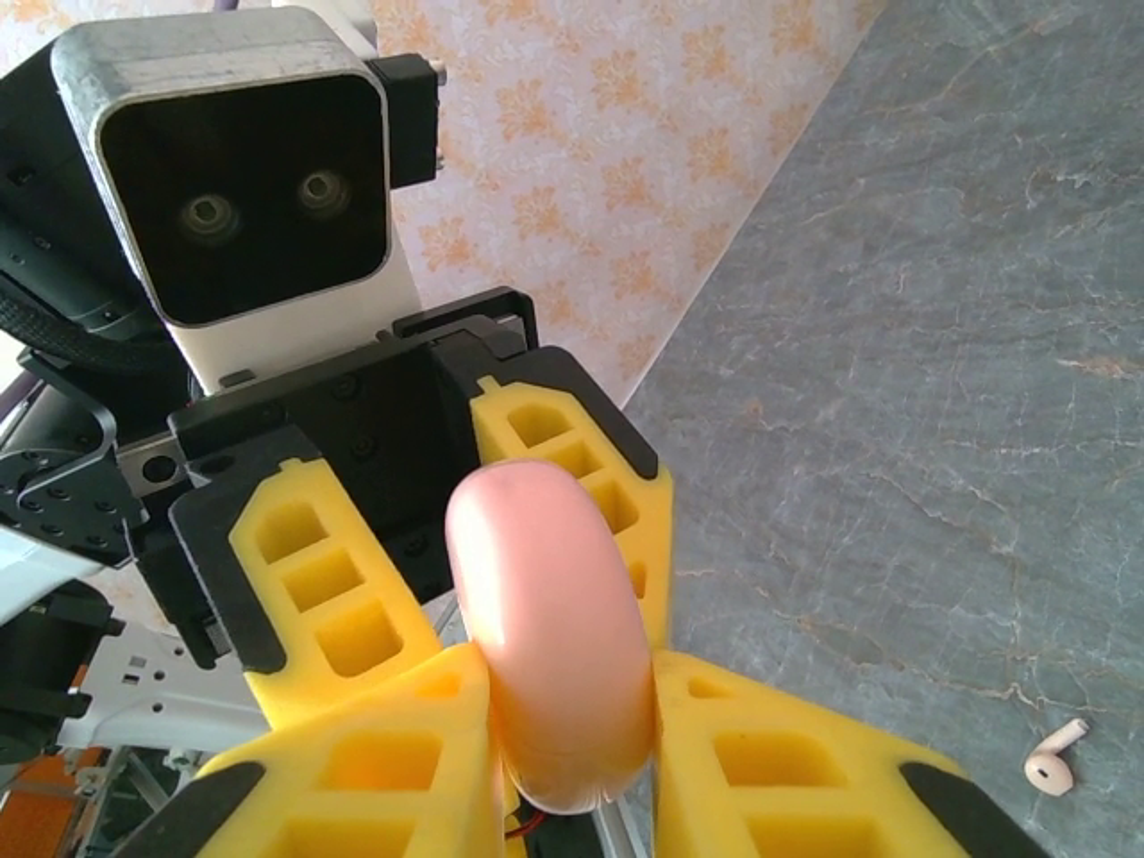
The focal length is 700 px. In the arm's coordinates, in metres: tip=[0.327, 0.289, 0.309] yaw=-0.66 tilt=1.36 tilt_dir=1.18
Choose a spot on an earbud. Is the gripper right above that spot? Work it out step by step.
Earbud: pixel (1046, 769)
Going straight down, the gripper lands at: (581, 686)
Gap right in the image ≈ -0.051 m, after correcting for the viewing angle (in raw pixels, the point is right of the landing spot)
Gap up in the image ≈ 0.058 m, after correcting for the viewing angle (in raw pixels, the point is below the landing spot)
Image right, in the arm's axes = (cos(yaw), sin(yaw)) = (cos(-0.66), sin(-0.66)) = (0.790, -0.613)
Image up, in the arm's axes = (-sin(yaw), cos(yaw)) = (0.613, 0.790)
Move = gap right × image right + gap up × image up = -0.051 × (0.790, -0.613) + 0.058 × (0.613, 0.790) = (-0.005, 0.077) m
Goal = tip + move = (0.327, 0.289) + (-0.005, 0.077) = (0.322, 0.366) m
Length of the move = √((-0.005)² + 0.077²) = 0.077 m
Lined up (within 0.02 m)? 0.077 ≥ 0.02, so no
